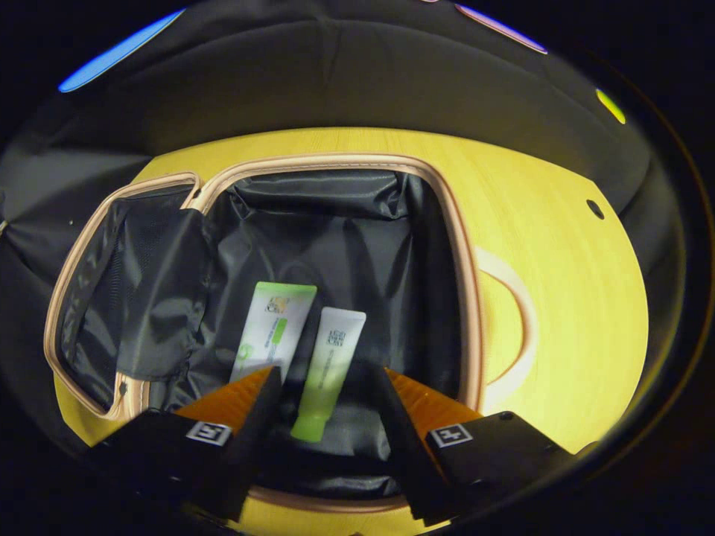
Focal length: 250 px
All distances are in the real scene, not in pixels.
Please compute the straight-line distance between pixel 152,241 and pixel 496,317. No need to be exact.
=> ~0.34 meters
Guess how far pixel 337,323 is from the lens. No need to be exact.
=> ~0.18 meters
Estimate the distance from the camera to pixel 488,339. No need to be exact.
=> ~0.19 meters
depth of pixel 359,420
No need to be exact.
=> ~0.14 meters
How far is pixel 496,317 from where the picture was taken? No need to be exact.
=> ~0.20 meters
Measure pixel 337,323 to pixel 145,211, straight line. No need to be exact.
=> ~0.26 meters
